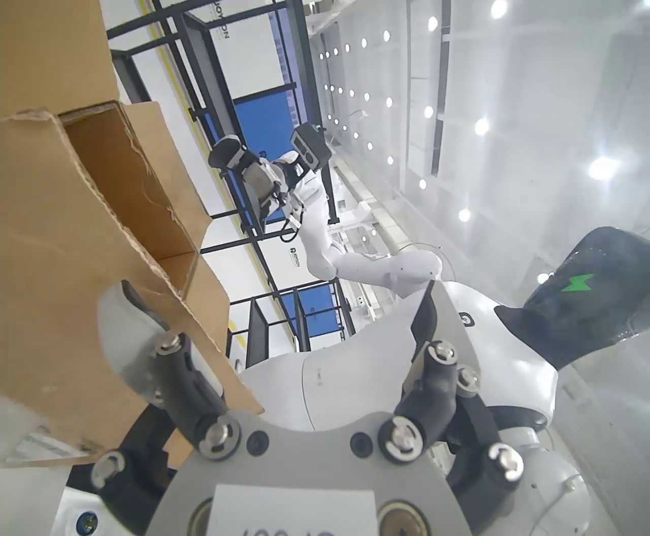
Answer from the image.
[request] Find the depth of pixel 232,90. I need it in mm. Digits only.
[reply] 2487
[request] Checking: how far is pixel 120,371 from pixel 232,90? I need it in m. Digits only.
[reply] 3.199
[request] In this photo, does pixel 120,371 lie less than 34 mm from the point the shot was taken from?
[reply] No.
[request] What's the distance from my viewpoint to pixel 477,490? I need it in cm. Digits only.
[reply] 5.7
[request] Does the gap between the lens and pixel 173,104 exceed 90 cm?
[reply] Yes.
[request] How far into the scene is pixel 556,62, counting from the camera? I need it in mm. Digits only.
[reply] 2618
